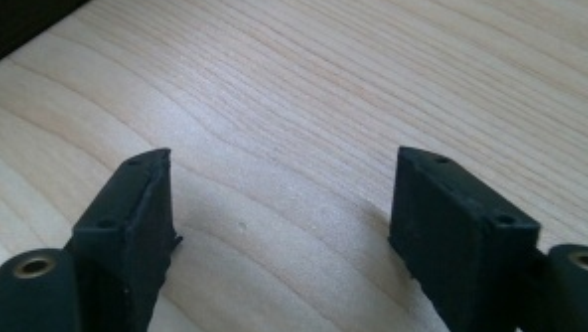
Distance, the surface at <406, 152> to the surface at <185, 144>?
Answer: about 0.059 m
Estimate the camera's range to the surface at <253, 171>.
Answer: about 0.115 m
Determine whether the surface at <404, 76> is positioned at a distance of less than 0.2 m from the camera. (yes/no)
Answer: yes
